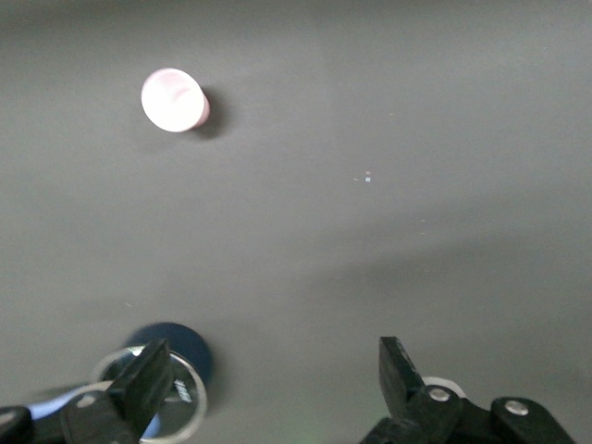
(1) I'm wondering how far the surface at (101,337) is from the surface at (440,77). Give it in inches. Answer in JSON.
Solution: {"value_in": 27.4}
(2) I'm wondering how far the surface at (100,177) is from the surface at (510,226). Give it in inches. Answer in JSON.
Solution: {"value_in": 26.0}
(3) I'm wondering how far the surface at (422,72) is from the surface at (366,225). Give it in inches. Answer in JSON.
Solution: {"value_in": 9.6}
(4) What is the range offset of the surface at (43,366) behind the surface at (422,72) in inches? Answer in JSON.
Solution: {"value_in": 3.8}
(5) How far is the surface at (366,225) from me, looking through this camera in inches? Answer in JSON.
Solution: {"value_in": 22.8}
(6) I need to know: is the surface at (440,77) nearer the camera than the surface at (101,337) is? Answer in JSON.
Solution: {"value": true}
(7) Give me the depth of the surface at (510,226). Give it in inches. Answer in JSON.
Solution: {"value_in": 22.9}
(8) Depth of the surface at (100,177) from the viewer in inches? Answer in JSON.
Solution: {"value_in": 21.9}
